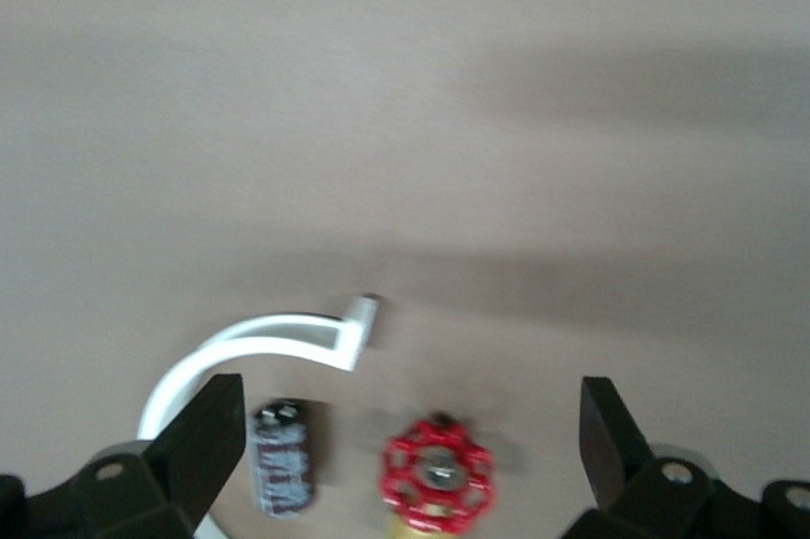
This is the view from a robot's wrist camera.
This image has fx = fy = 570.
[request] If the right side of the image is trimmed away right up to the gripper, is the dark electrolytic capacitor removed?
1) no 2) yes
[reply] 1)
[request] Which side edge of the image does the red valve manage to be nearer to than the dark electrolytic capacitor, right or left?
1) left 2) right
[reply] 2)
